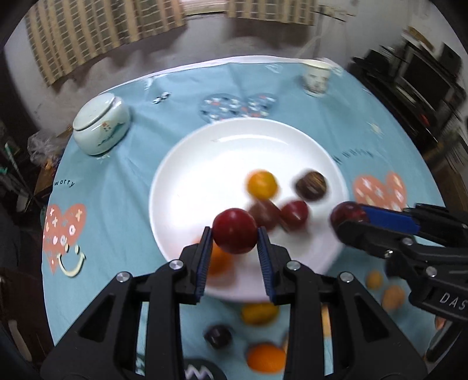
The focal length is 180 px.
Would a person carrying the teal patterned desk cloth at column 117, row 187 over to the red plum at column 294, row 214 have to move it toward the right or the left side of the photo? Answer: Right
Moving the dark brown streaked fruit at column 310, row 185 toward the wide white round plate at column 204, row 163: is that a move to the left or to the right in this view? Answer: Left
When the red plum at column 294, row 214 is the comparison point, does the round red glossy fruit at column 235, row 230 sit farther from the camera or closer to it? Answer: Closer
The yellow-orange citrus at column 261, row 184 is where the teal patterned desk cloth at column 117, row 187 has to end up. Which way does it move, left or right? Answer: Right
